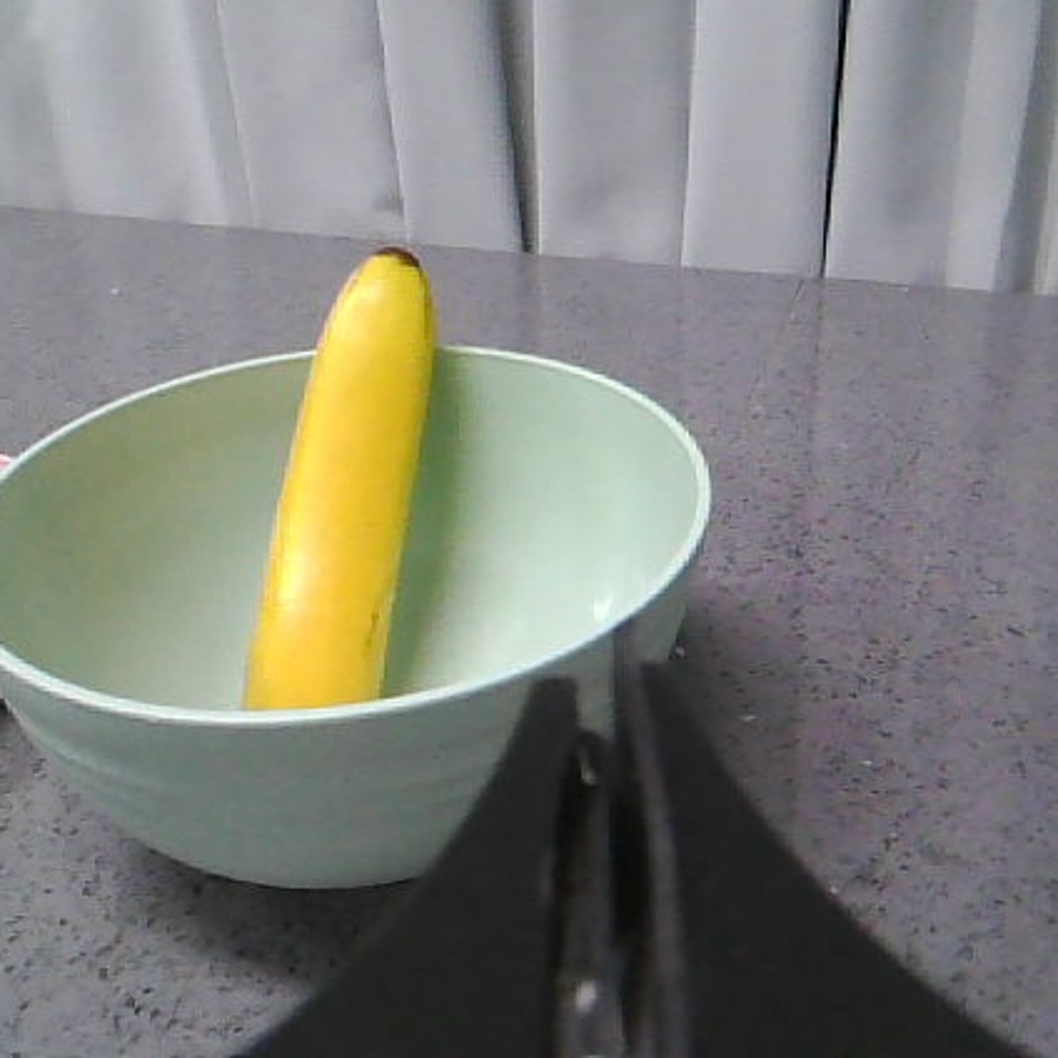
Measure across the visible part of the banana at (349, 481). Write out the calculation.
Actual size ≈ 3.9 cm
Edge pixels: (285, 471), (410, 492)
Size in pixels = √((410 − 285)² + (492 − 471)²) = 127 px
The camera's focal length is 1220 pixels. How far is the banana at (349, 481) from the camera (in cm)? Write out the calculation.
Distance from the camera = focal length × actual size ÷ size in pixels = 1220 × 3.9 ÷ 127 = 37.5 cm
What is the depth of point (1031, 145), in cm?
70.0
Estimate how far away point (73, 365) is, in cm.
65.8
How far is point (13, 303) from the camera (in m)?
0.75
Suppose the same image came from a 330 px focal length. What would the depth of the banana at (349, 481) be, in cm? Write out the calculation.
Distance from the camera = focal length × actual size ÷ size in pixels = 330 × 3.9 ÷ 127 = 10.1 cm
